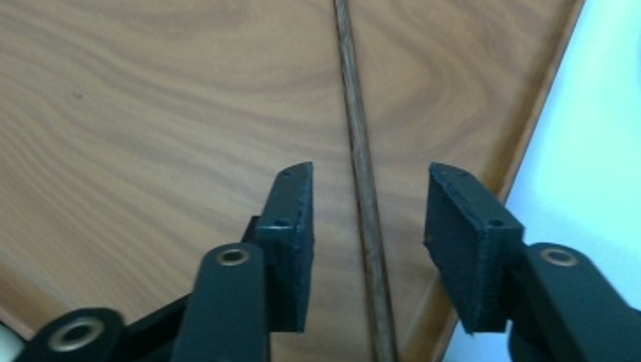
### How far is the spot at (x=37, y=99) located from the chopstick at (x=353, y=92)? Tell me briefly.
My estimate is 130 millimetres.

### Need the farther of the spot at (x=113, y=0) and the spot at (x=79, y=239) from the camera. Tell me briefly.
The spot at (x=113, y=0) is the farther one.

### Are the camera and the spot at (x=596, y=139) less than 80 millimetres apart?
No

### Estimate the distance between the camera and the chopstick at (x=353, y=92). Tell me briefly.
Roughly 146 millimetres from the viewpoint.

### Let me know the depth of the spot at (x=429, y=315). Tell me briefly.
It's about 116 millimetres away.

### How far does the spot at (x=79, y=239) sit from the spot at (x=429, y=315)? Tell me briefly.
Approximately 120 millimetres.

### depth from camera for the spot at (x=37, y=99)
Tell me briefly.
That's 160 millimetres.

### What's the camera depth reading for the spot at (x=14, y=194)? Tell me briefly.
145 millimetres.

